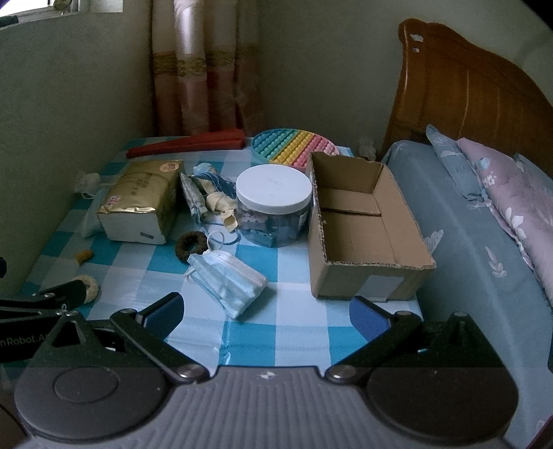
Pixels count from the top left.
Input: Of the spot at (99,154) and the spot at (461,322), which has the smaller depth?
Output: The spot at (461,322)
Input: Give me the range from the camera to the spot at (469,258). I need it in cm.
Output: 51.3cm
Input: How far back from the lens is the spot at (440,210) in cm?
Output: 66.0cm
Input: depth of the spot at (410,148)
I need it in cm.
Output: 91.1cm
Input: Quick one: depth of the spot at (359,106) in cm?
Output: 105.5cm
